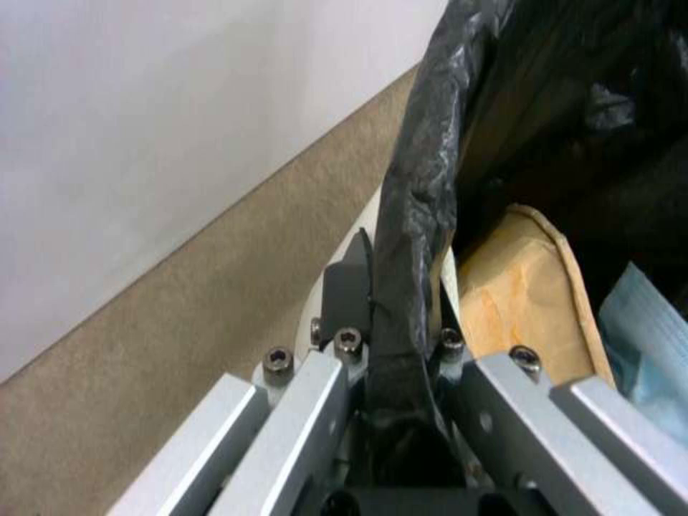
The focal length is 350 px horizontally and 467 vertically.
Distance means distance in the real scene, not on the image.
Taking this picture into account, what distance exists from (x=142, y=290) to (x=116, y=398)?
0.329ft

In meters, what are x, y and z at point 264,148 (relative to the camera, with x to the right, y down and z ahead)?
(-0.105, -0.106, 0.469)

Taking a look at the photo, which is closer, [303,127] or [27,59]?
[27,59]

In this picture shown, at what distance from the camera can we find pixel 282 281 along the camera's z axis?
487mm

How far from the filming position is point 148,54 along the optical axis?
297 mm

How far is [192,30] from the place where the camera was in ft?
1.017

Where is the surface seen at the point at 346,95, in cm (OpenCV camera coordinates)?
(0.6, -18.0, 53.1)

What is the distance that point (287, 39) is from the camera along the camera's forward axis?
38.8 centimetres

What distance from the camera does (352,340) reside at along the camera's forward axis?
10.0cm

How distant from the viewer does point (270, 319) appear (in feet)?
1.550

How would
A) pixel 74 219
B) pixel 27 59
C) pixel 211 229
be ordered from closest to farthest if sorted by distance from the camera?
pixel 27 59 → pixel 74 219 → pixel 211 229

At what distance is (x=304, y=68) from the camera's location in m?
0.434

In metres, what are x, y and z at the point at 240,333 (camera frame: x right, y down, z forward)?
(-0.134, 0.077, 0.459)

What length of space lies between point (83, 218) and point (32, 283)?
70mm

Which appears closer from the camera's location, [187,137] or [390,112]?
[187,137]

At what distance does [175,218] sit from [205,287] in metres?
0.077

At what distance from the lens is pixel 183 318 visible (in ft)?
1.469

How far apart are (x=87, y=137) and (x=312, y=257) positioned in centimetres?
28.2

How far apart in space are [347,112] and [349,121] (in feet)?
0.051

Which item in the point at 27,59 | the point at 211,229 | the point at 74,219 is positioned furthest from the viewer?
the point at 211,229

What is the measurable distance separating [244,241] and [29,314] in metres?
0.234

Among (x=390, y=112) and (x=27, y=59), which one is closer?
(x=27, y=59)

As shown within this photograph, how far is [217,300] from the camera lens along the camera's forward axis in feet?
1.516
